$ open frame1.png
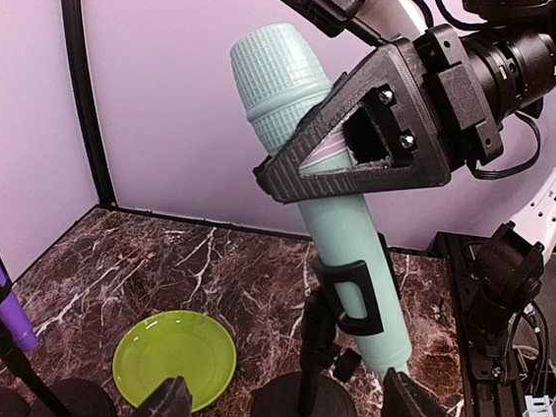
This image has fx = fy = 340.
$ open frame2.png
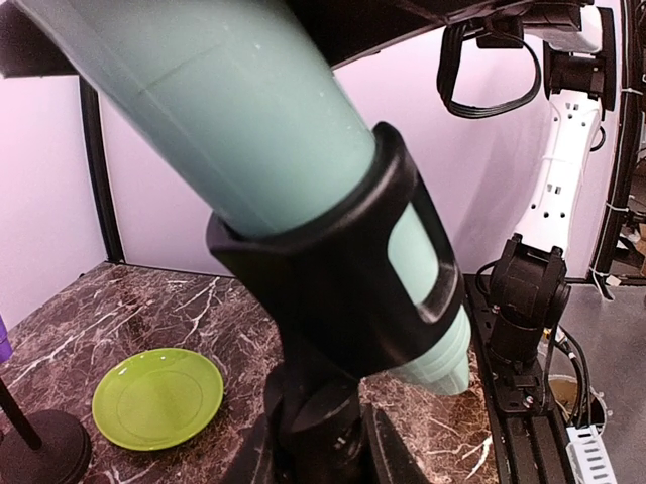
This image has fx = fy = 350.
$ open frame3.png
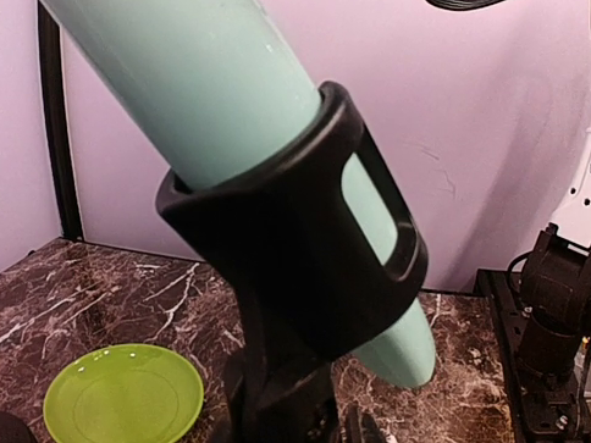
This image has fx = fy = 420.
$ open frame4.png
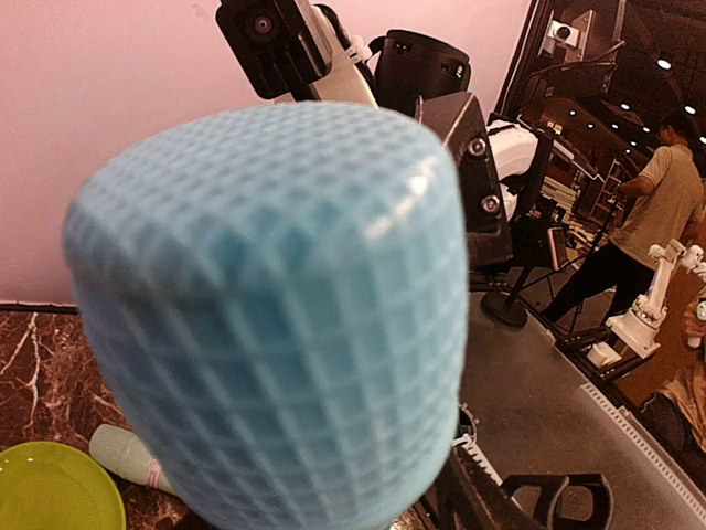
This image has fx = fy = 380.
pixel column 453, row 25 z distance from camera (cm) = 49
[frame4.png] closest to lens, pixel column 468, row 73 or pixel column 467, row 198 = pixel column 467, row 198
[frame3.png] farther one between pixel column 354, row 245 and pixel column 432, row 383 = pixel column 432, row 383
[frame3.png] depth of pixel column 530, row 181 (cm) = 52
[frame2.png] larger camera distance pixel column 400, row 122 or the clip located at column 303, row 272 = pixel column 400, row 122
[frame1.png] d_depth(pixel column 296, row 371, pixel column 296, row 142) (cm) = 23
